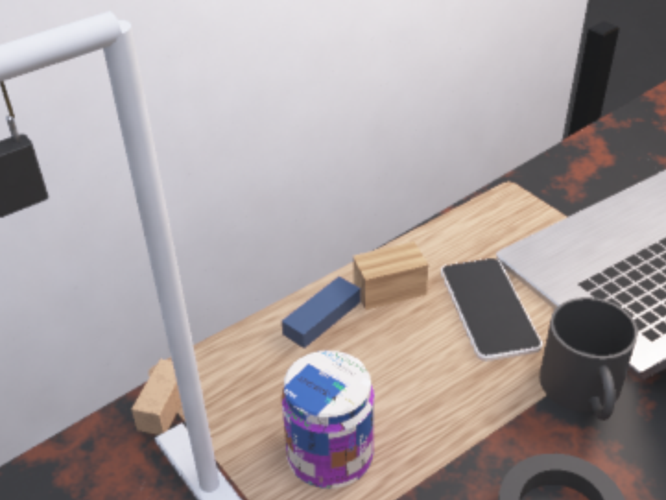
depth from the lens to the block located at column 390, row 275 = 97 centimetres
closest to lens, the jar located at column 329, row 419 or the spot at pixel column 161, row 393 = the jar located at column 329, row 419
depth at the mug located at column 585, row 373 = 84 centimetres
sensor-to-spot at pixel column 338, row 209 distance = 153 centimetres
